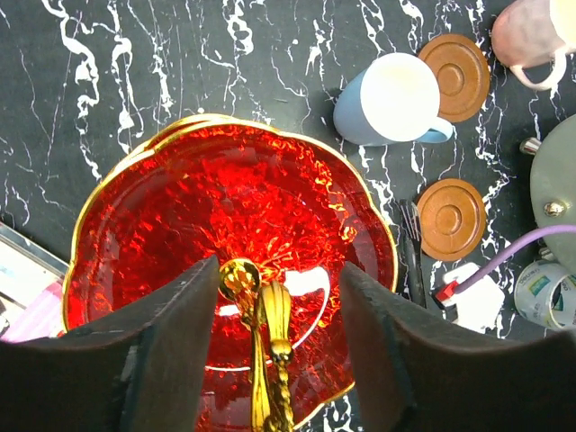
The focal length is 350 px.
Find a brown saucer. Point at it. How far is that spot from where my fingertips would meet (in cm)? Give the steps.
Where the fingertips would meet: pixel (277, 263), depth ≈ 14.9 cm
Brown saucer: pixel (459, 65), depth ≈ 44.4 cm
Forward = object depth − fingertip depth = 44.4 − 14.9 = 29.5 cm
Right of the fingertips ≈ 22.8 cm
Down from the fingertips ≈ -21.4 cm
Straight-line distance = √(forward² + right² + down²) = √(29.5² + 22.8² + (-21.4)²) = 43.0 cm
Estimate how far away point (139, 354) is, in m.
0.07
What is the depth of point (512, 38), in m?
0.43
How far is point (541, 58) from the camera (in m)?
0.42
